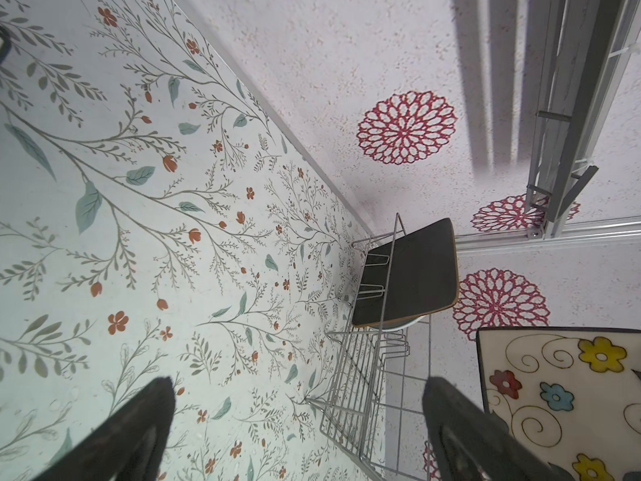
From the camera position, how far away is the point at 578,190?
1.610 feet

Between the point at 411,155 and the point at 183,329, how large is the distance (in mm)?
505

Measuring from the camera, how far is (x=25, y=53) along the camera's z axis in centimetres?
17.9

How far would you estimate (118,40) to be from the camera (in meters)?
0.24

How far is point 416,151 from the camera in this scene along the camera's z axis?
0.55 m

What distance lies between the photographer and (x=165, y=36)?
11.08 inches

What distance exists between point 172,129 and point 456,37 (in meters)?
0.37

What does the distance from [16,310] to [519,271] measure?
0.95 meters

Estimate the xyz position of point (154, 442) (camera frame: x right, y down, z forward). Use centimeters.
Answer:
(-5.1, 5.8, 7.9)

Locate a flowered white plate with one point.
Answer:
(582, 396)

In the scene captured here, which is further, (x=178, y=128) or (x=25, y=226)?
(x=178, y=128)

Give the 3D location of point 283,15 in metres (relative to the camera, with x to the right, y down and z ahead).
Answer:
(-0.051, -0.278, 0.350)

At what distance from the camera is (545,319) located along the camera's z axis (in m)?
0.71

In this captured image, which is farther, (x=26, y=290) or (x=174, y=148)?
(x=174, y=148)

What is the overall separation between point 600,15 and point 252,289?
1.307 feet

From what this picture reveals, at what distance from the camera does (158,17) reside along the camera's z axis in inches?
10.89

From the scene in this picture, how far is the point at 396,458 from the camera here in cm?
67.1

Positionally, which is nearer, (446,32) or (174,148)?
(174,148)
